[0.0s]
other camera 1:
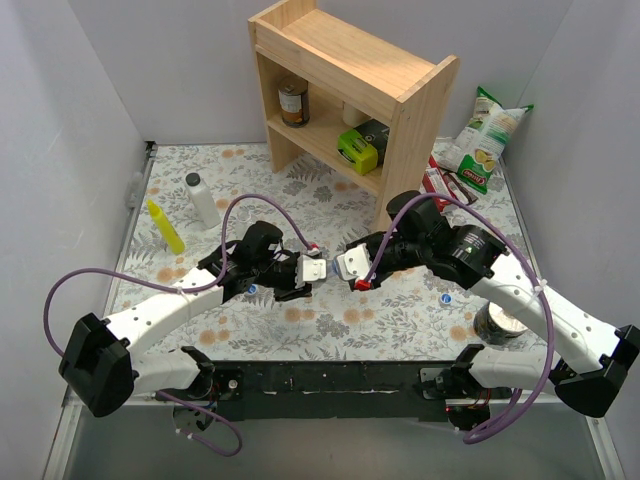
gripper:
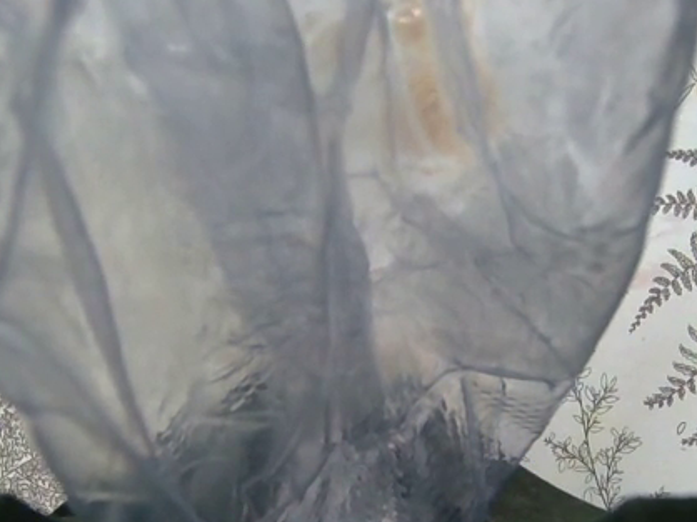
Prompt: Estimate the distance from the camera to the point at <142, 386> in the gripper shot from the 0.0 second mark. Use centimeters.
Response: Around 26.4 cm

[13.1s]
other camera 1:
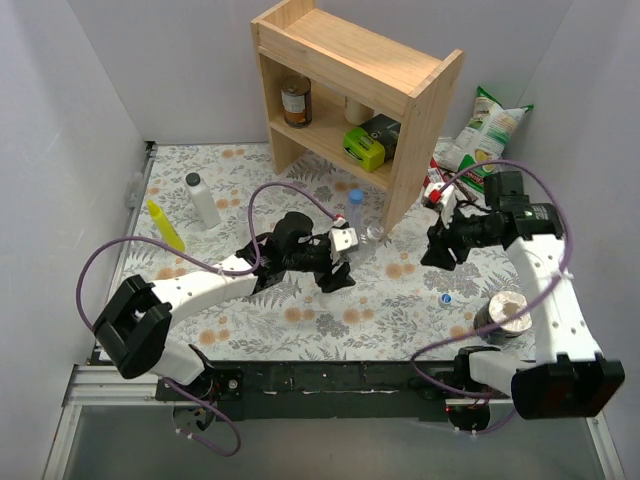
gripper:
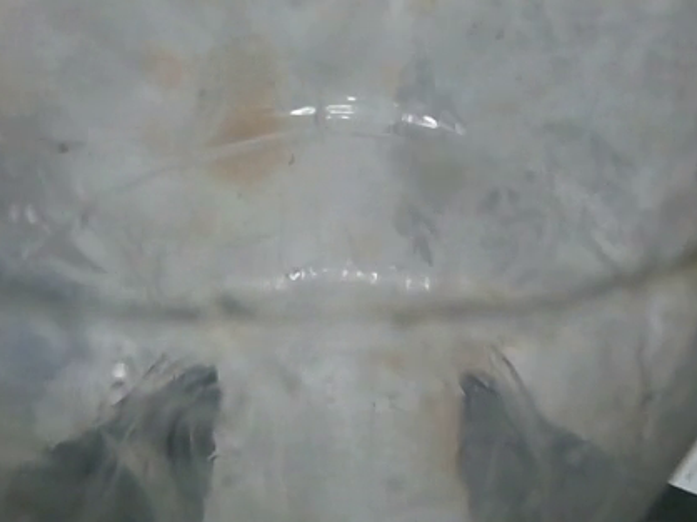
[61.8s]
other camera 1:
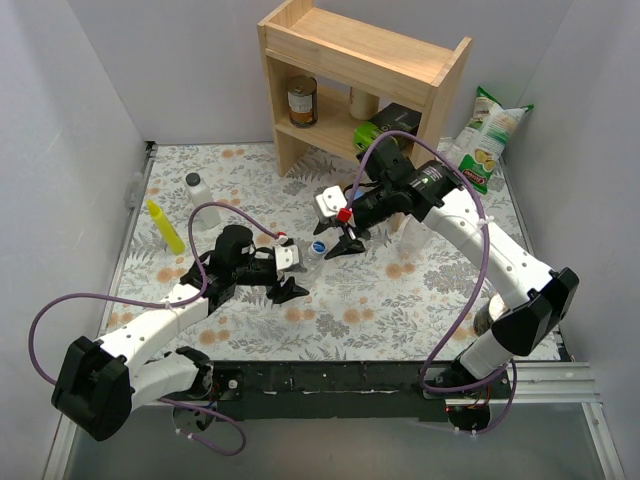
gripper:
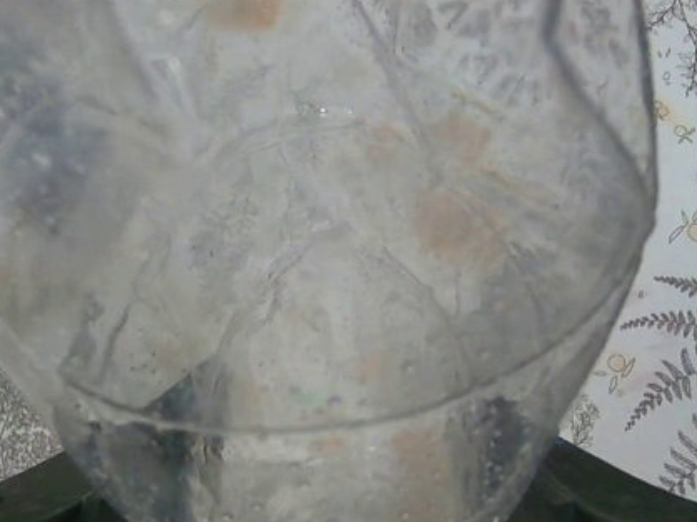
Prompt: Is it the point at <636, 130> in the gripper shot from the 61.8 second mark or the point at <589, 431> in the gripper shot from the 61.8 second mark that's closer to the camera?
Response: The point at <589, 431> in the gripper shot from the 61.8 second mark

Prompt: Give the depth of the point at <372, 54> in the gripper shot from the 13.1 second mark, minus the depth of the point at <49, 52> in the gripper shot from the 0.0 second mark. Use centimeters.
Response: 5.0 cm

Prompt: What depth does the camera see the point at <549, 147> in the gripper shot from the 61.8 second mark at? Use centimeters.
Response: Around 32.9 cm

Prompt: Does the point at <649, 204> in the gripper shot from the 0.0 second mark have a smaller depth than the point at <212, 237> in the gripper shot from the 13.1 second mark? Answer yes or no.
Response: Yes

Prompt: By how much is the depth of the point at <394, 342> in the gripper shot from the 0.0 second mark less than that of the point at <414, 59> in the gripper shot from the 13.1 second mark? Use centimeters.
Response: 7.9 cm

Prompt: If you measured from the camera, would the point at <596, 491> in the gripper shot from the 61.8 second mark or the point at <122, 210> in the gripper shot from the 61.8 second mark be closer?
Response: The point at <596, 491> in the gripper shot from the 61.8 second mark

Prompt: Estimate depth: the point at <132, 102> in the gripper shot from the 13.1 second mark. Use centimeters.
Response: Around 31.4 cm

